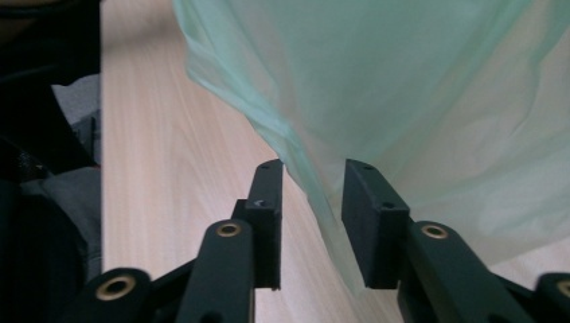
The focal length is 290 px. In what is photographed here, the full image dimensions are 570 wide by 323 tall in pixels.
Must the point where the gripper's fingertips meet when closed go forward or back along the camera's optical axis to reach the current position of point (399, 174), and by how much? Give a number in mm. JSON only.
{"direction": "forward", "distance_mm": 81}

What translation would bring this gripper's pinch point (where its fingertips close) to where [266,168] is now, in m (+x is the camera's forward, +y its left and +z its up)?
(-0.012, 0.015, 0.006)

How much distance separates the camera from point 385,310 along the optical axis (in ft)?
0.49

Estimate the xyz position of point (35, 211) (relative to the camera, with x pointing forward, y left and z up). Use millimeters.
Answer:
(319, 273, -54)

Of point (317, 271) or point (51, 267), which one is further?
point (51, 267)

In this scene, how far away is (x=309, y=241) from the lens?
0.18 m

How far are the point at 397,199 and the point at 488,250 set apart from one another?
0.371 feet

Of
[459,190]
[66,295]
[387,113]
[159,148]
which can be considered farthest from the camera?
[66,295]

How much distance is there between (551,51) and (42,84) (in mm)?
527

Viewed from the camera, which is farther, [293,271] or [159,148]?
[159,148]

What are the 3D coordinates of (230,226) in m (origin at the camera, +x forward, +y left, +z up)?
(0.070, 0.013, -0.015)

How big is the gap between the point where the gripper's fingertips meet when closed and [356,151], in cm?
10.3

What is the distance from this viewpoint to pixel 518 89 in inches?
8.03

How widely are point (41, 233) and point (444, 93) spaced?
0.40 meters

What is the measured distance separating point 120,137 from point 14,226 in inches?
5.67

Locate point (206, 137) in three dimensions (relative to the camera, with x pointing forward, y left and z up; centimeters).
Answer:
(24.4, 6.5, 2.1)

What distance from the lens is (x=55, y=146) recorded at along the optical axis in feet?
1.51

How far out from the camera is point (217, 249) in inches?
2.42

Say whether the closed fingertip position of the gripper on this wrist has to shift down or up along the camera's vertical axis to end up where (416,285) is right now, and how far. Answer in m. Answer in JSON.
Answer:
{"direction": "down", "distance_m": 0.020}

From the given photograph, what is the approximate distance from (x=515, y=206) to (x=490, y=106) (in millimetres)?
76

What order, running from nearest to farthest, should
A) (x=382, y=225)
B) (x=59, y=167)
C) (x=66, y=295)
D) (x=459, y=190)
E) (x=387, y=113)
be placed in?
(x=382, y=225), (x=459, y=190), (x=387, y=113), (x=66, y=295), (x=59, y=167)

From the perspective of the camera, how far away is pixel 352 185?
0.10 metres

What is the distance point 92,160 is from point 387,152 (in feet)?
1.74

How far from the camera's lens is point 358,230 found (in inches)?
3.39

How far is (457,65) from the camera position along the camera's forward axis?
0.21m

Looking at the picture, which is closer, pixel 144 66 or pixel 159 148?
pixel 159 148

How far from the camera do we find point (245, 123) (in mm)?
245
